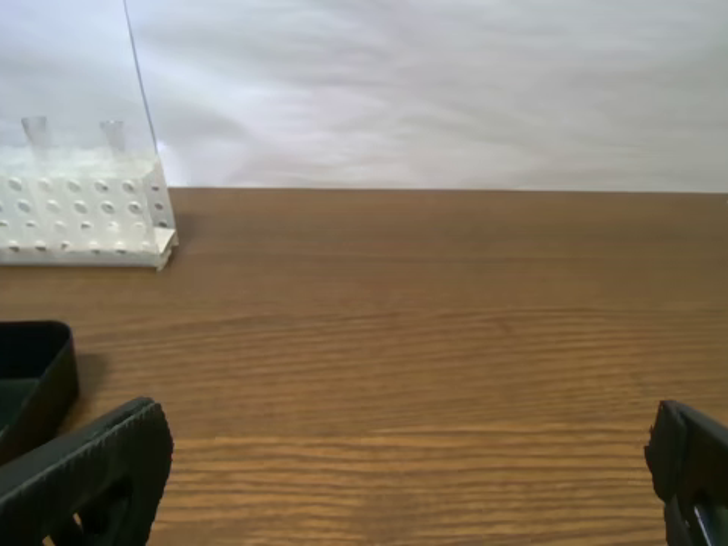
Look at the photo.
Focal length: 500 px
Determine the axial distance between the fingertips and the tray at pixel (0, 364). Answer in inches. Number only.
5.8
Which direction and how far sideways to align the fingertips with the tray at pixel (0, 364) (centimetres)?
left by 27.4
